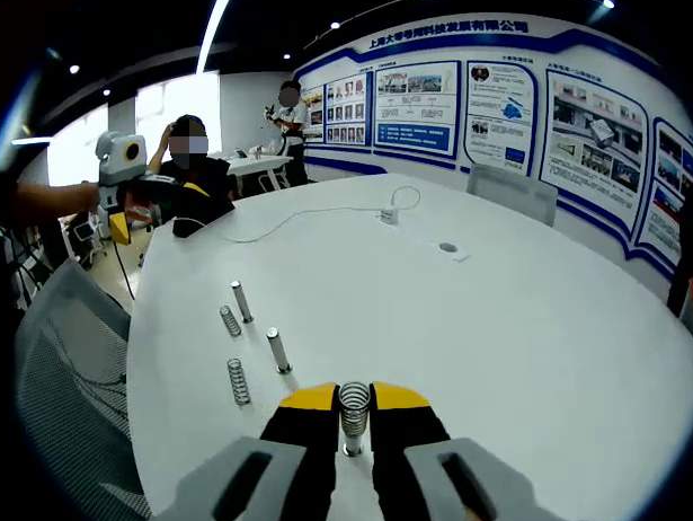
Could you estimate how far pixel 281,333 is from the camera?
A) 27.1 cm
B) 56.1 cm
A

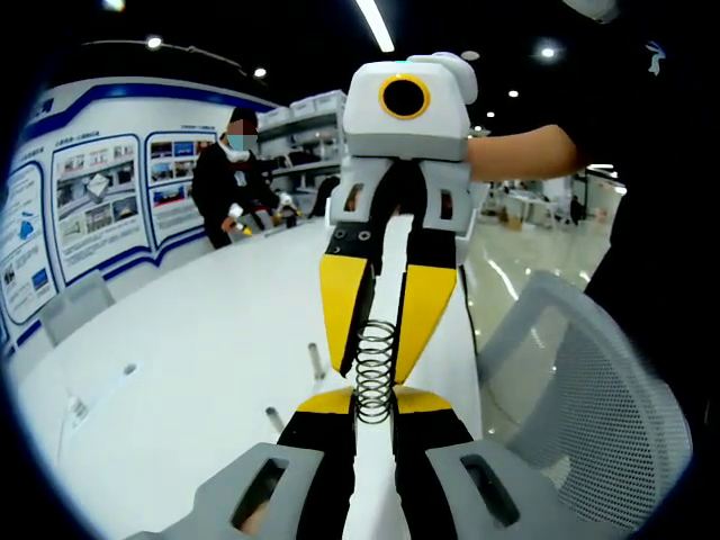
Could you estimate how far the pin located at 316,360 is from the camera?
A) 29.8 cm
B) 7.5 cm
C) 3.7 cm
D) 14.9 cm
A

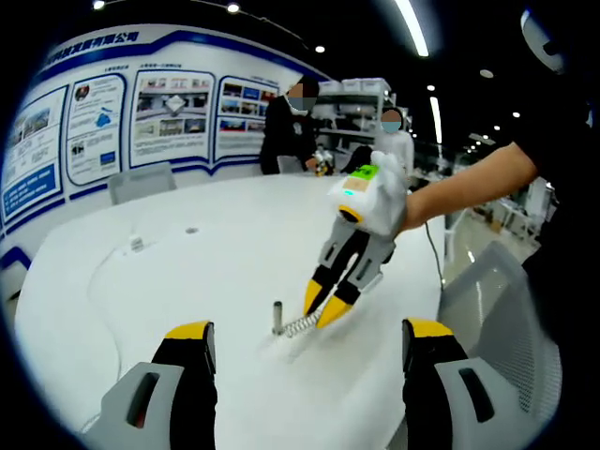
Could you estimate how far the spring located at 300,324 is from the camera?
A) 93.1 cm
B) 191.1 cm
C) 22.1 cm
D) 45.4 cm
C

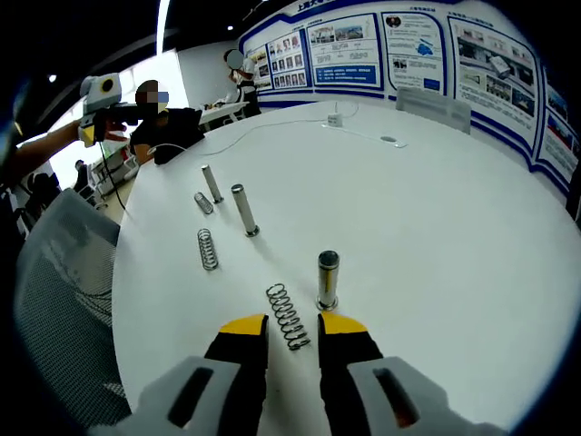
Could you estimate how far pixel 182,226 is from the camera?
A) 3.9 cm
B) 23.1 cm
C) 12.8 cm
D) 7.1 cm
B

